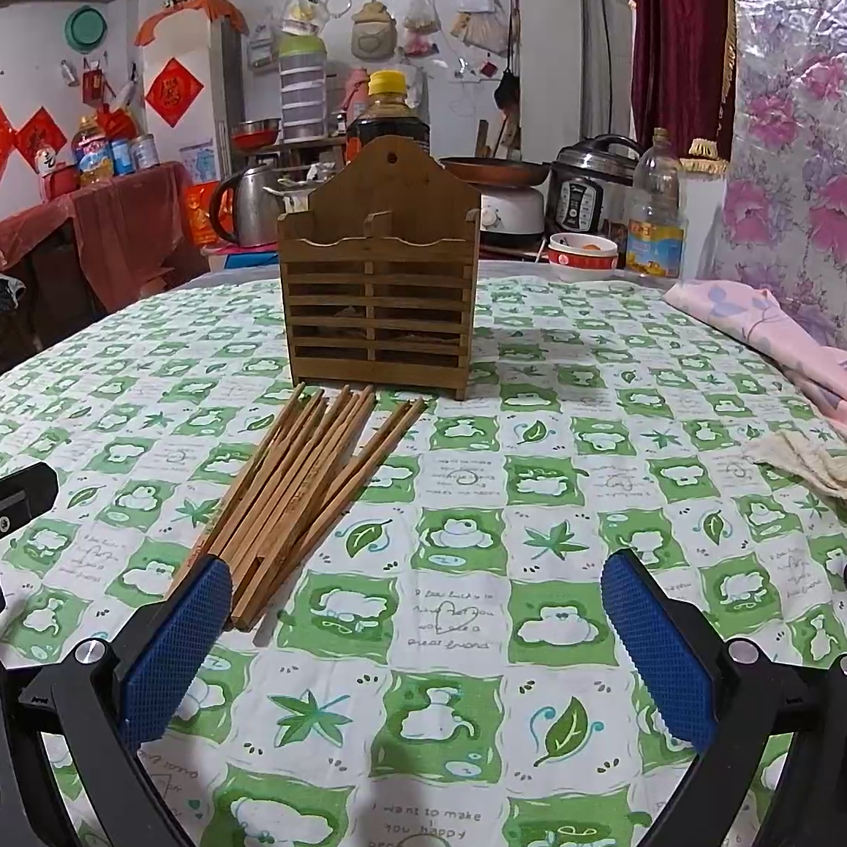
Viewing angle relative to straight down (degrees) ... 59
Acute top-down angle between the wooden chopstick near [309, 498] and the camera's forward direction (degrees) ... 21
